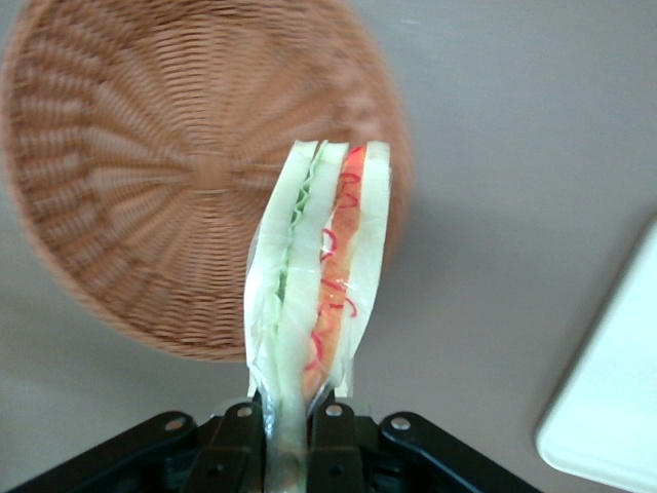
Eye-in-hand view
1. Find the basket. Give the pixel, then the depth in millimeters. (Use "None" if it's out of view.)
134,163, 318 mm
2. Guess how far the sandwich is from the lens. In millimeters, please. (Use "None" if it's out of view.)
136 mm
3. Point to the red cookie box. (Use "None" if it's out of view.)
None
4. Depth estimate for the tray seen at 616,400, please. In millimeters, please. (Use "None" if it's out of view.)
354 mm
